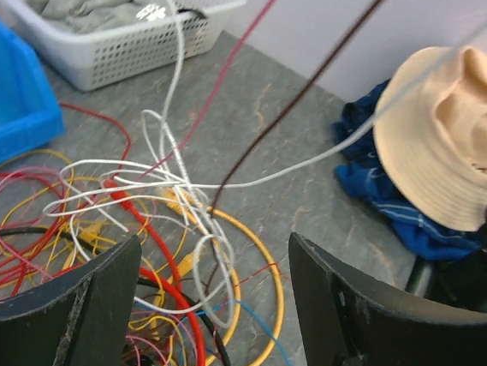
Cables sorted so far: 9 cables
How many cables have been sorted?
9 cables
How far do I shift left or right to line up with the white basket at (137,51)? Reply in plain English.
The left-right offset of the white basket at (137,51) with respect to the end effector is 11.3 cm to the left.
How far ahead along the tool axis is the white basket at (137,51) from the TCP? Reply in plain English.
To be level with the white basket at (137,51), the gripper must still advance 38.9 cm.
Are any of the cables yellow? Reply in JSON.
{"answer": "yes"}
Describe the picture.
Two dark gripper fingers reach toward a tangle of colourful cables on a grey speckled surface, with a white basket, a blue container and a tan hat around them.
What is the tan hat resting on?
The tan hat is resting on a dark blue cloth.
